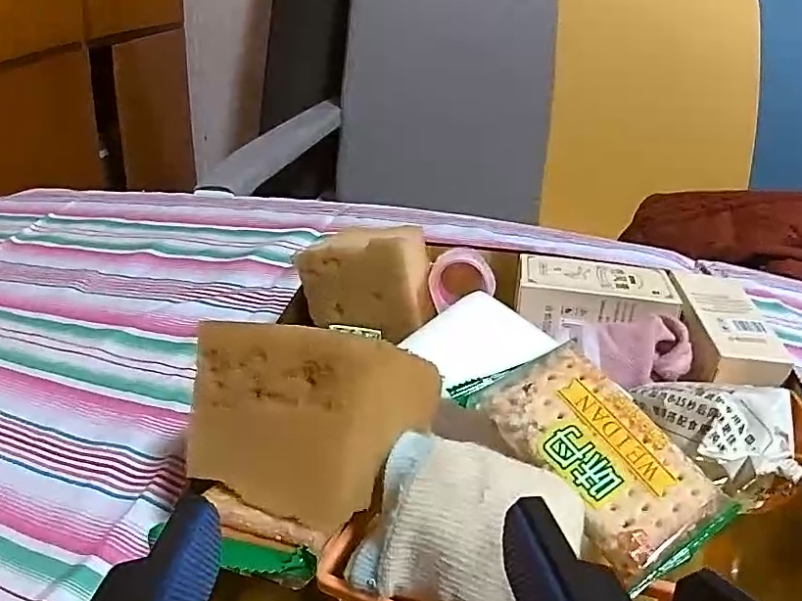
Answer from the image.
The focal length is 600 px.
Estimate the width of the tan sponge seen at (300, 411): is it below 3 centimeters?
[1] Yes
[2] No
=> 2
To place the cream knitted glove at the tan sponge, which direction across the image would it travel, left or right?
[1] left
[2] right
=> 1
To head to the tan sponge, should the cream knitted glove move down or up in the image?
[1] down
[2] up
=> 2
